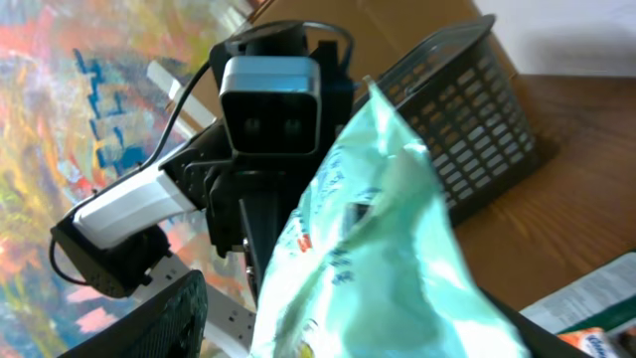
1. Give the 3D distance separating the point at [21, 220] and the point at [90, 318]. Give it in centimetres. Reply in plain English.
Measured in 3D, the distance from the point at [21, 220] to the point at [90, 318] is 41.7 cm.
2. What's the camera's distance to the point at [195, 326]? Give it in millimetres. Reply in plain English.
The distance from the camera to the point at [195, 326] is 85 mm.
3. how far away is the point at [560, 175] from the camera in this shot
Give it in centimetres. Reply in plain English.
Measured from the camera, the point at [560, 175] is 53.7 cm away.
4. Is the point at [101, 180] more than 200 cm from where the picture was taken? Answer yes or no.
No.
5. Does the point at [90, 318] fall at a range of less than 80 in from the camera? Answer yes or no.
Yes.
